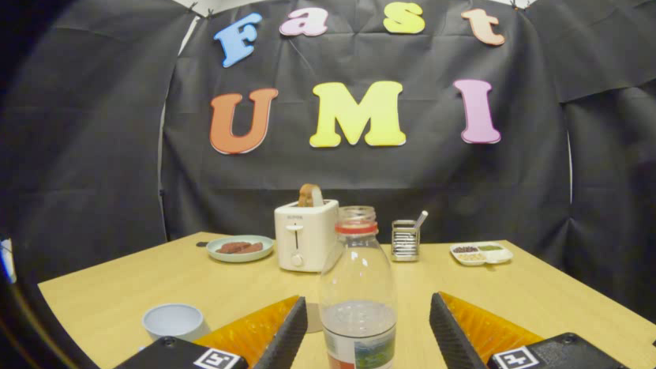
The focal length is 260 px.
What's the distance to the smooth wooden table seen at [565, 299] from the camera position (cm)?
24.9 cm
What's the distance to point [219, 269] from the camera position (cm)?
54.2 cm
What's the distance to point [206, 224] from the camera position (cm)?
105.3 cm
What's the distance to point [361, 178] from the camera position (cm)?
87.7 cm
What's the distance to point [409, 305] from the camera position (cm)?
35.6 cm
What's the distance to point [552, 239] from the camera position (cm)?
71.4 cm
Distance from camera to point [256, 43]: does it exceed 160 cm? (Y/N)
N
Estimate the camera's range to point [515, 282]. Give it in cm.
36.4 cm
